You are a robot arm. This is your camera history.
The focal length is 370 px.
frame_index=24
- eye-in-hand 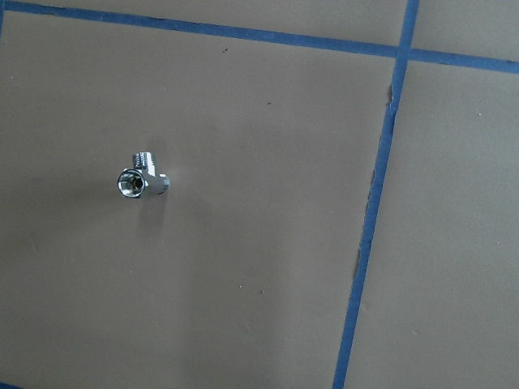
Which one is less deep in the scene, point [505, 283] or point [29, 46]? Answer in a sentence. Point [505, 283] is in front.
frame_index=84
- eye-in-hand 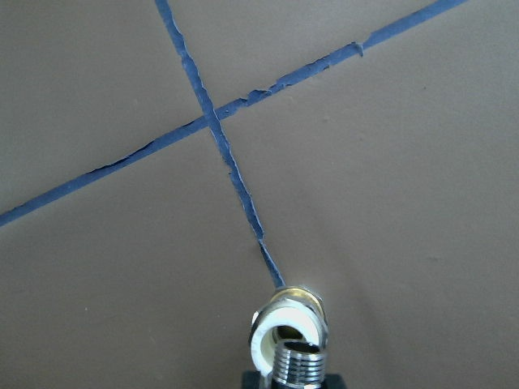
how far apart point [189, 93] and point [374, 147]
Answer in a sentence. My estimate is 153 millimeters.
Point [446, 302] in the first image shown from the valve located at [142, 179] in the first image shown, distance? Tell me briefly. roughly 284 millimeters
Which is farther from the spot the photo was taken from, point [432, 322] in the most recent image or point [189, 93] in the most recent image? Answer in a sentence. My answer is point [189, 93] in the most recent image.
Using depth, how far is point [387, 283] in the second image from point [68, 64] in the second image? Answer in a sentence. They're about 321 millimeters apart.
